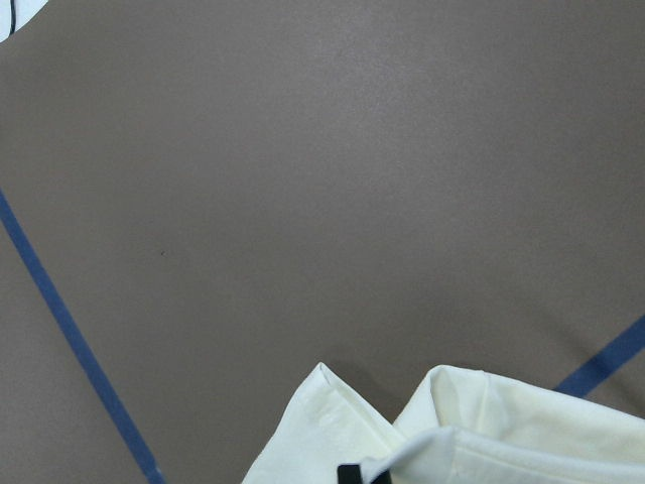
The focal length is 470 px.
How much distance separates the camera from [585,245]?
0.211 meters

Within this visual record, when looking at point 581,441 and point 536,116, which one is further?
point 536,116

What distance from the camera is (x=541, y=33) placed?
9.23 inches

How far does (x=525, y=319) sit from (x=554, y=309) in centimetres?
1.3

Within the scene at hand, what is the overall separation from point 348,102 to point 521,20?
0.097m

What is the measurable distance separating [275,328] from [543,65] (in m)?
0.190

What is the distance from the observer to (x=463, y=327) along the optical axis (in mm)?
219

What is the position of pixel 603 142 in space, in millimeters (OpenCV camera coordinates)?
(130, -46, 217)

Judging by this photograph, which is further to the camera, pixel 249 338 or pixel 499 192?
pixel 249 338

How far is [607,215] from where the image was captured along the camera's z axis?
0.692 feet

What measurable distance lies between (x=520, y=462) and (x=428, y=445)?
3.5cm

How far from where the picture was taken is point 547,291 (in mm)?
212

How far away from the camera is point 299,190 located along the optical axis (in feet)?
0.839

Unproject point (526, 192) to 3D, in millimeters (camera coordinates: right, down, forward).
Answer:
(97, -23, 223)

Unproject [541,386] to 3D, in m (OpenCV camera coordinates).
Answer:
(0.096, 0.064, 0.205)

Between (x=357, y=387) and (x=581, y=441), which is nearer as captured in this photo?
(x=581, y=441)

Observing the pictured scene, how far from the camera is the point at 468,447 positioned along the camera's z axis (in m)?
0.181

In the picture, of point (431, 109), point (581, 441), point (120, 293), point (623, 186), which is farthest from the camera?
point (120, 293)

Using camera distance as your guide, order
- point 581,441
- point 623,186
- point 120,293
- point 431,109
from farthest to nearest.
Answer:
point 120,293
point 431,109
point 623,186
point 581,441

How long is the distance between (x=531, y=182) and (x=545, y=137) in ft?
0.076

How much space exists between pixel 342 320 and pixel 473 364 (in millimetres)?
65

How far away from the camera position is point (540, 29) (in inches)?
9.25

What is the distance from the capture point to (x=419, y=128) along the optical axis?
243 mm
